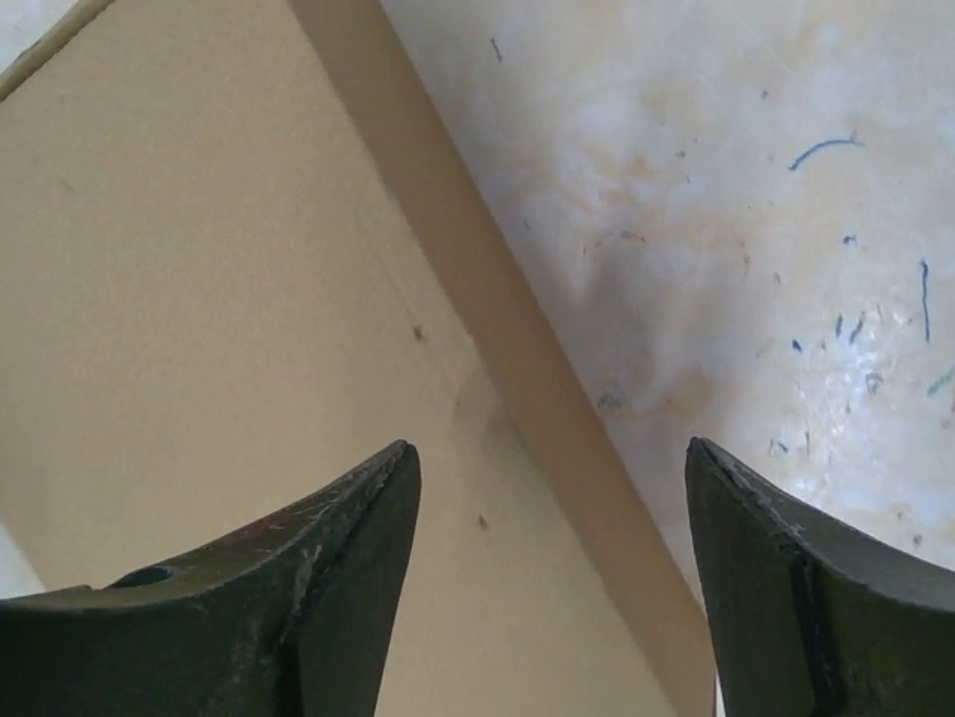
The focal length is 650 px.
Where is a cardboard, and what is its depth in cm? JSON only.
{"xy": [211, 205], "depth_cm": 17.3}
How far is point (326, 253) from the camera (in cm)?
17.4
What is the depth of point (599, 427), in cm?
22.2
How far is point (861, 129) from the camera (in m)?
0.185
